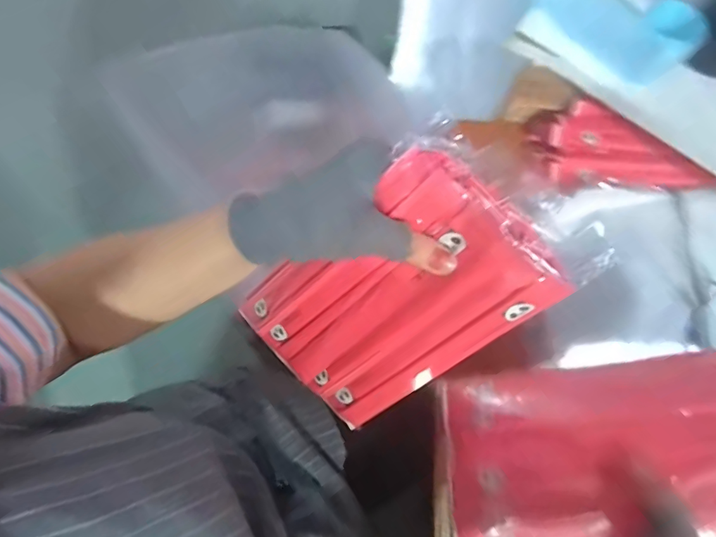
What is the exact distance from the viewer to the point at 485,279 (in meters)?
0.28

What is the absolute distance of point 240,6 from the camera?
4.934 feet

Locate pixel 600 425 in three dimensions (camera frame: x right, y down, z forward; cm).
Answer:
(17.7, 11.4, 33.7)

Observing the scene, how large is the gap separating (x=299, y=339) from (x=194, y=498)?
16.1cm

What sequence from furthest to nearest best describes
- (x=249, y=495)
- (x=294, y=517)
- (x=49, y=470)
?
1. (x=294, y=517)
2. (x=249, y=495)
3. (x=49, y=470)

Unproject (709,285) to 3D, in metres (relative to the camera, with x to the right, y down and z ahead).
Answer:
(0.365, 0.018, 0.480)

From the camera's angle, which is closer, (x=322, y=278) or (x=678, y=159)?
(x=322, y=278)

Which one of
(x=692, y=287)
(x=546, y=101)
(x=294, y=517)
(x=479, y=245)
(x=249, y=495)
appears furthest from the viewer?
(x=546, y=101)

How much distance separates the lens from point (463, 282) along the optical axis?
0.28m

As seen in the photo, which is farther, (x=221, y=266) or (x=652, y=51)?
(x=652, y=51)

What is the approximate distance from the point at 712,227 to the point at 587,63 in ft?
0.76

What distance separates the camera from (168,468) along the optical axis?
0.25 m

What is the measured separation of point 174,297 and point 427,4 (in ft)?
2.51

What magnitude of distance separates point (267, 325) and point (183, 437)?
0.14 metres

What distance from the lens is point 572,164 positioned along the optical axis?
0.54 metres

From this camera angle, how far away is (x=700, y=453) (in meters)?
0.31

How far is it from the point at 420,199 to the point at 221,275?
5.77 inches

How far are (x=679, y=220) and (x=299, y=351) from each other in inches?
17.14

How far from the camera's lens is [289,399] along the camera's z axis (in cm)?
48.9

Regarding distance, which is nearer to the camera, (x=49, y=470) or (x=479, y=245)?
(x=49, y=470)

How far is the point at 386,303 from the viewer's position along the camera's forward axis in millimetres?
325

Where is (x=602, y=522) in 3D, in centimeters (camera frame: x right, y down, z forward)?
(16.4, 17.0, 31.1)

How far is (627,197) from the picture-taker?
510 mm
